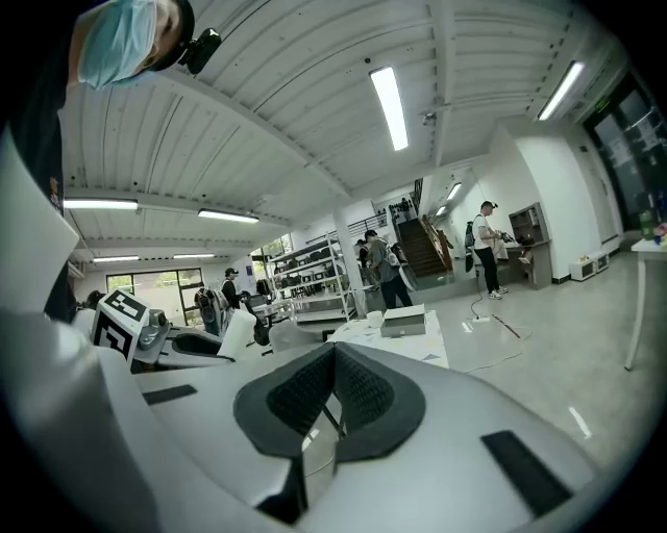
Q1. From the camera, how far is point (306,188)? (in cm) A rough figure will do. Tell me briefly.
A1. From where the picture was taken, point (306,188) is about 306 cm away.

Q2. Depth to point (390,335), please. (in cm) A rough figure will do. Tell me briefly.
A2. The estimated depth of point (390,335) from the camera is 79 cm.

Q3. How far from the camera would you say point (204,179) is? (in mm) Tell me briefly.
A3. From the viewpoint of this photo, point (204,179) is 1822 mm away.

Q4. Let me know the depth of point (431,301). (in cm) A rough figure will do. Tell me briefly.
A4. The range from the camera to point (431,301) is 298 cm.

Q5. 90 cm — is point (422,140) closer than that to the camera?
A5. no

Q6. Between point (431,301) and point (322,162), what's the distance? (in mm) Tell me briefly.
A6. The distance from point (431,301) to point (322,162) is 3424 mm.

